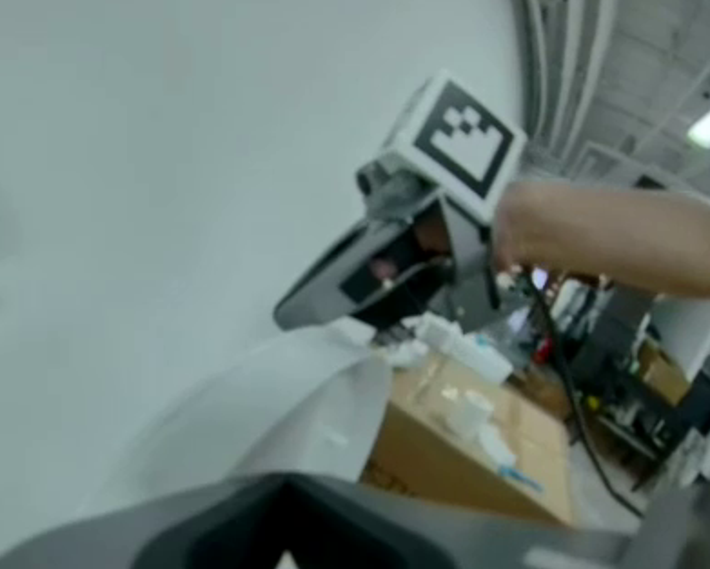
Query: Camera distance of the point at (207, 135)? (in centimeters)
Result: 26.1cm
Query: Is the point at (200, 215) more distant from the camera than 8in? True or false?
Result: true
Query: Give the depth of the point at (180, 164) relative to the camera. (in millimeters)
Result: 246mm
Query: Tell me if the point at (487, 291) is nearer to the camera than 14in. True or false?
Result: true
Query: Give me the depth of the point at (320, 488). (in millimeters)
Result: 80mm
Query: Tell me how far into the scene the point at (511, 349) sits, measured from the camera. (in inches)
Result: 126.2in
